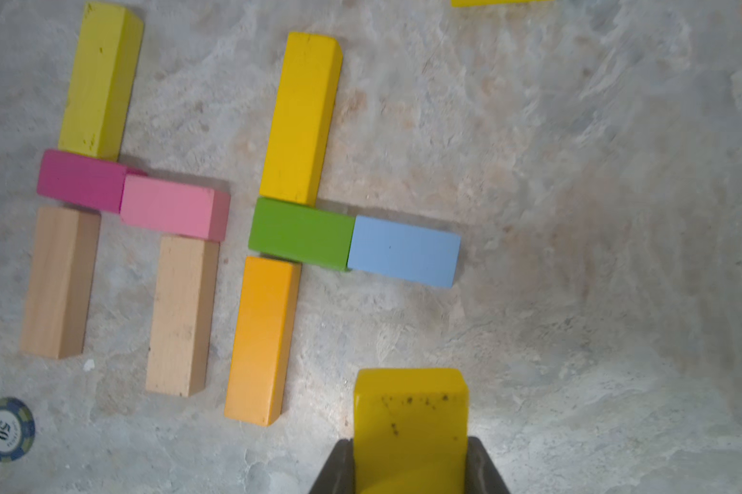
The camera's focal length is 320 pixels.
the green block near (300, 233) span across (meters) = 0.030
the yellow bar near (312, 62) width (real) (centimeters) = 3.3
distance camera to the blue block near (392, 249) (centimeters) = 18.4
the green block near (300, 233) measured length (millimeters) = 61
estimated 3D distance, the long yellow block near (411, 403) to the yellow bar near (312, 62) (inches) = 7.5
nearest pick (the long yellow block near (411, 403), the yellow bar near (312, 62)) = long yellow block
